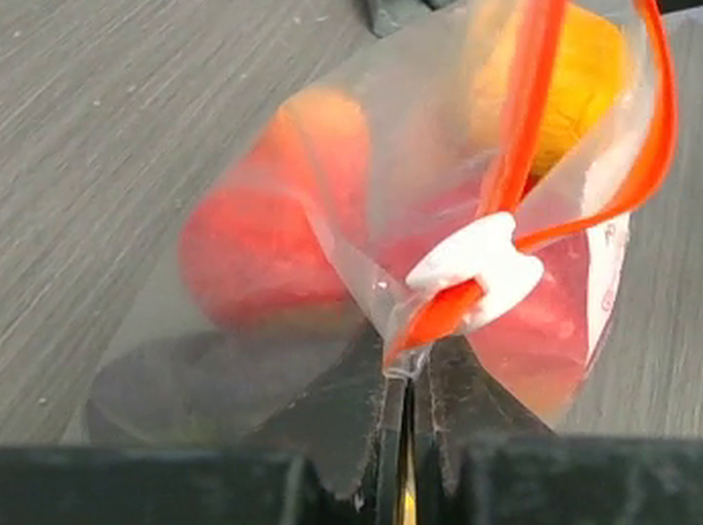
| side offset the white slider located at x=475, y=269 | right: 1 cm |
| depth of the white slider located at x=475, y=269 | 13 cm |
